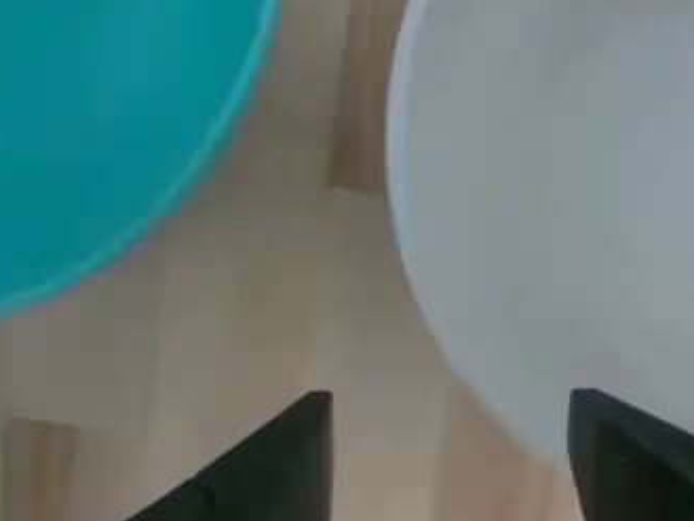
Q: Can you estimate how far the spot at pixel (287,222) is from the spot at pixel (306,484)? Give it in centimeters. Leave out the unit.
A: 12.5
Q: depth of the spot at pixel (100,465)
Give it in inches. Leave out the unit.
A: 8.2
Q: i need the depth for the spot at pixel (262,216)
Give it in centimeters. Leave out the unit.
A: 20.0
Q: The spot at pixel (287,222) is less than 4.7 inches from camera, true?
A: no
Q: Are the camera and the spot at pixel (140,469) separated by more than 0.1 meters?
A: yes
